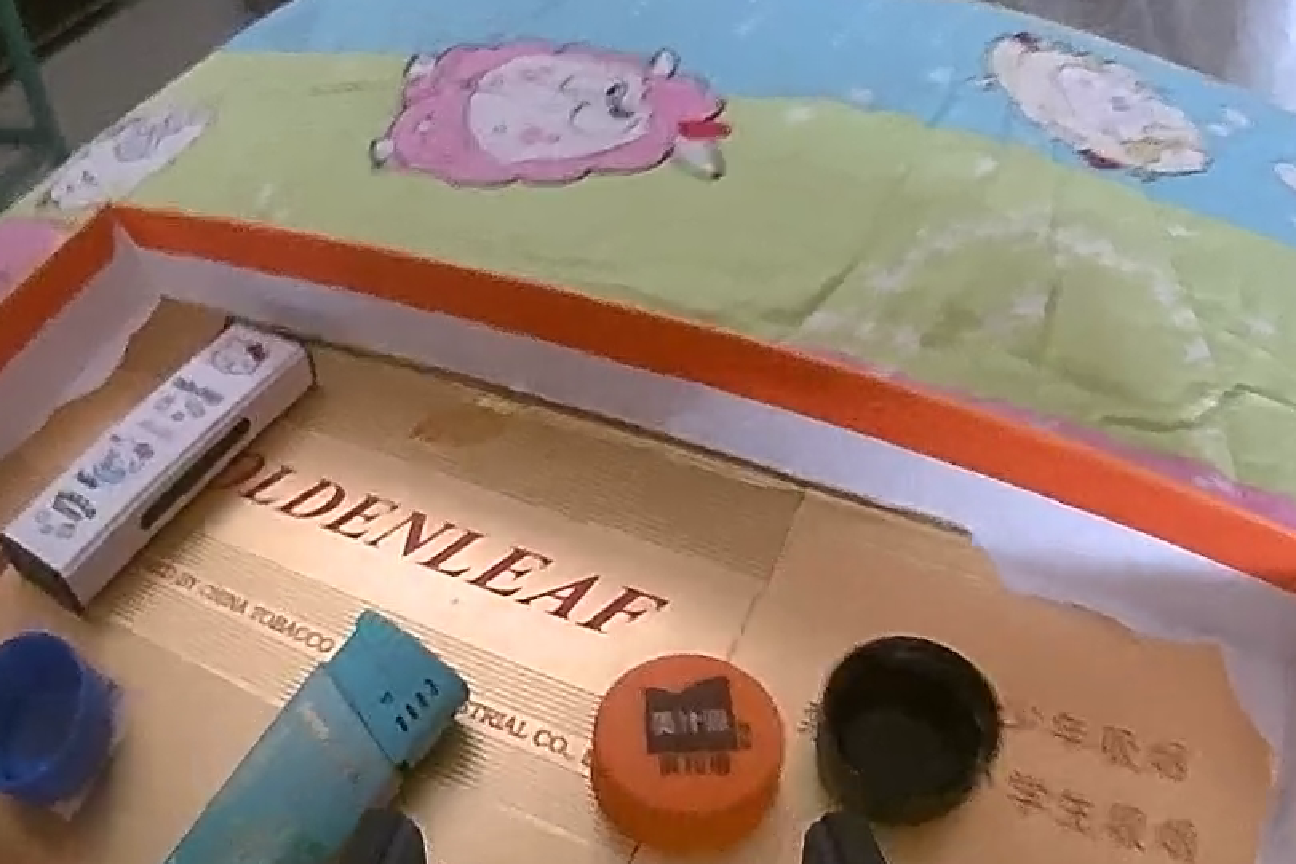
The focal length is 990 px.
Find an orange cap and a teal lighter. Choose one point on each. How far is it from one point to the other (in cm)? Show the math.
Orange cap: pixel (689, 757), depth ≈ 14.5 cm
Teal lighter: pixel (274, 829), depth ≈ 14.0 cm
Gap in the image plane ≈ 6.4 cm
Depth gap = 14.5 − 14.0 = 0.5 cm
Distance = √(gap in the image plane² + depth gap²) = √(6.4² + 0.5²) = 6.4 cm
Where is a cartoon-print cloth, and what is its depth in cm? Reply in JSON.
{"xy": [801, 190], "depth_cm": 26.2}
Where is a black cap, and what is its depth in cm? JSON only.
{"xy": [908, 733], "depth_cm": 15.5}
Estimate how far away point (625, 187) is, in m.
0.27
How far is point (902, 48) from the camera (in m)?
0.32
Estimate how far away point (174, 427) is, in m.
0.19
